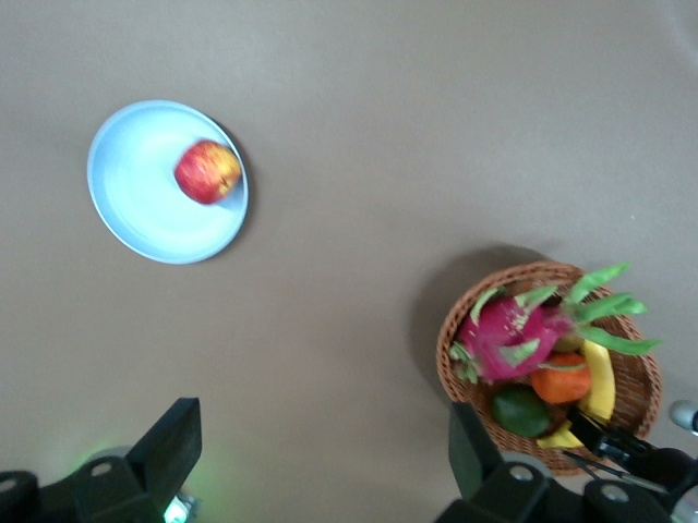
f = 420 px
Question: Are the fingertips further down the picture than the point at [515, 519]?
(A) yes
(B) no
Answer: (B) no

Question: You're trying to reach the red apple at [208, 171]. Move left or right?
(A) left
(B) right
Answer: (A) left

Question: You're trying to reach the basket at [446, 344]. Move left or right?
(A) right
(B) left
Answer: (A) right

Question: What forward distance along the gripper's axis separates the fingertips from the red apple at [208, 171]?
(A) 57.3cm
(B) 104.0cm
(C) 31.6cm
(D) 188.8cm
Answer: (C) 31.6cm

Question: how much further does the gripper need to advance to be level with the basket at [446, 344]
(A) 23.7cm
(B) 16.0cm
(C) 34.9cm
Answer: (C) 34.9cm

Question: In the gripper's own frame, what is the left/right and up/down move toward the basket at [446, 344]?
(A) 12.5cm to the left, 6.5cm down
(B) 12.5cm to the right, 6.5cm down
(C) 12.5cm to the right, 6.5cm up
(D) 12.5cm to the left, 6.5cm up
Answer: (B) 12.5cm to the right, 6.5cm down

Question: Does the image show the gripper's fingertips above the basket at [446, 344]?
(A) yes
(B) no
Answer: (B) no

